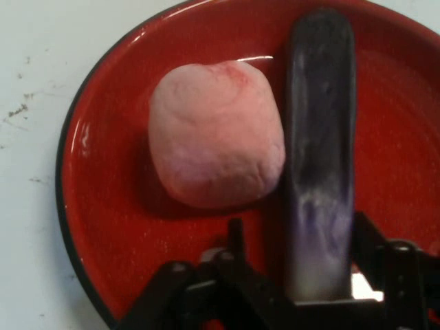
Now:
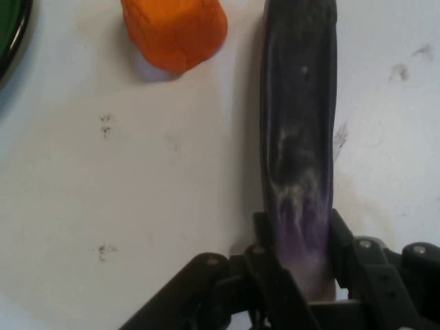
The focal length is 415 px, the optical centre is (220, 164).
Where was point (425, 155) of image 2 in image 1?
out of view
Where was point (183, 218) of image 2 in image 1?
out of view
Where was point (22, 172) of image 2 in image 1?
out of view
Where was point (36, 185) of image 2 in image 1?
out of view
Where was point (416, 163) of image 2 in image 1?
out of view
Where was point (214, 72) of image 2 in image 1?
out of view
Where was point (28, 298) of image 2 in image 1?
out of view
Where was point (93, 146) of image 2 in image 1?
out of view
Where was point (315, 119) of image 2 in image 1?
moved
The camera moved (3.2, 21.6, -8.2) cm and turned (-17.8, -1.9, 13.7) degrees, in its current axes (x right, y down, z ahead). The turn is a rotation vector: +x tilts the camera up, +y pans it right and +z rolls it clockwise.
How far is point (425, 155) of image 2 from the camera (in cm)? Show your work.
Match in image 1: out of view, so can't triangulate
Estimated depth: about 23.8 cm
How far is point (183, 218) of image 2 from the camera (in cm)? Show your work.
Match in image 1: out of view, so can't triangulate
Estimated depth: about 23.6 cm
